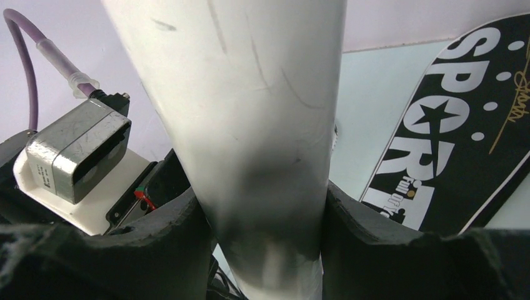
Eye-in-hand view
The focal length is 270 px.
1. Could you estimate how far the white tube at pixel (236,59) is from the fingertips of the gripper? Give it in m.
approximately 0.102 metres
